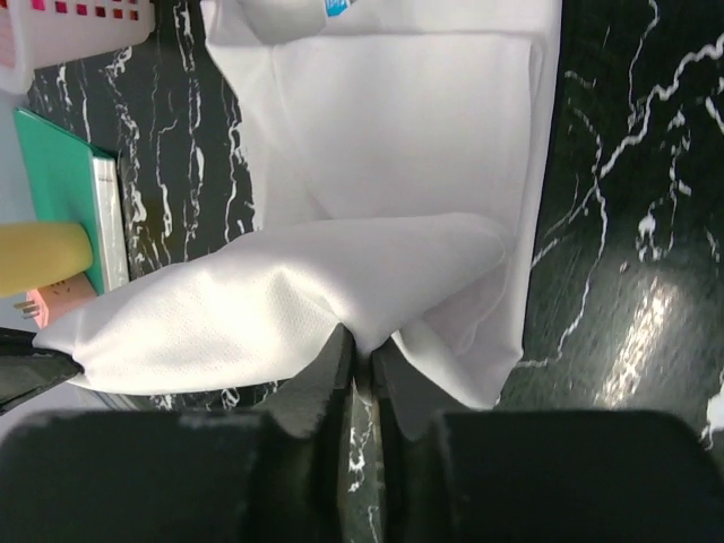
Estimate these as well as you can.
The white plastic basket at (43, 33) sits 283 mm from the gripper's fingertips.
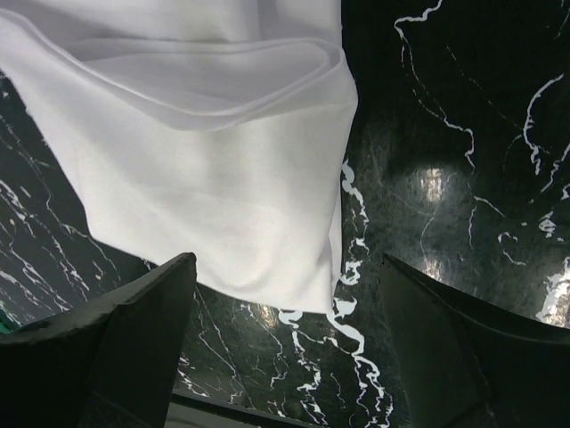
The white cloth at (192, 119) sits 73 mm from the gripper's fingertips.
